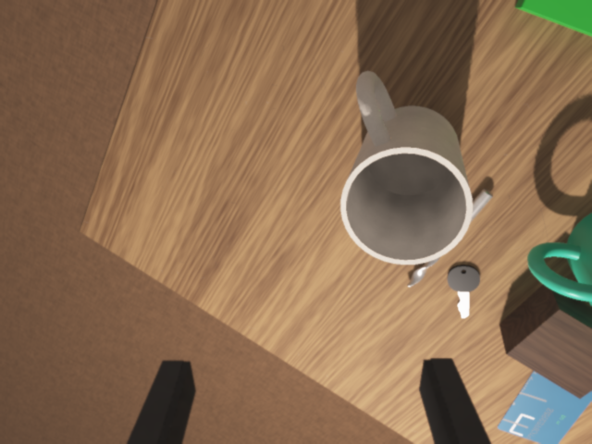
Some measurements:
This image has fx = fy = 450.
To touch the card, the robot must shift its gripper 217mm right, 241mm down and 182mm forward.
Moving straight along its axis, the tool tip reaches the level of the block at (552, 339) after 156mm.
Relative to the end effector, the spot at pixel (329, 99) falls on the right.
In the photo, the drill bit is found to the right of the gripper.
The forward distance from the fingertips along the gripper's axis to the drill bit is 202mm.
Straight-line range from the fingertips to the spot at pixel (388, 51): 245mm.
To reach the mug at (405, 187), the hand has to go right.
